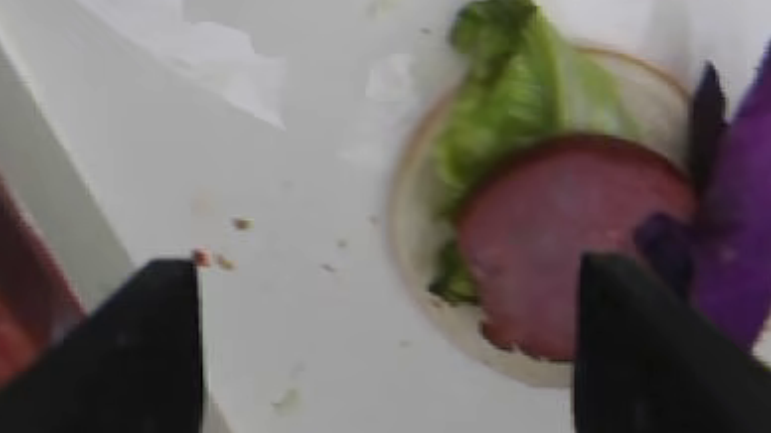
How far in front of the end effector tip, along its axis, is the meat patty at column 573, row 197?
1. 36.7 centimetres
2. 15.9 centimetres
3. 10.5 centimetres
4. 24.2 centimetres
3.
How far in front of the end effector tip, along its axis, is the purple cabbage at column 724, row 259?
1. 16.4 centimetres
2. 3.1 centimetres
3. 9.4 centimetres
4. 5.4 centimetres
3.
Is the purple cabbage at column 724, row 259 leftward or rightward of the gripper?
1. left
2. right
2.
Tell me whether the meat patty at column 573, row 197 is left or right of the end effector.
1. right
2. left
1.
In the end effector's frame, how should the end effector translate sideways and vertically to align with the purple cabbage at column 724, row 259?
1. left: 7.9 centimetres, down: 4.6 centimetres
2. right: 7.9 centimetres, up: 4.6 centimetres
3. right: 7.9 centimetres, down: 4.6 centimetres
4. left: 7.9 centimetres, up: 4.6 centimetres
3.
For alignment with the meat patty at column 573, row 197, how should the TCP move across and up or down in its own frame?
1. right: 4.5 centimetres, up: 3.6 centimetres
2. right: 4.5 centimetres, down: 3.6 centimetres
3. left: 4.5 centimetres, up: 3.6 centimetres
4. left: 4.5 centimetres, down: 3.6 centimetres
2.
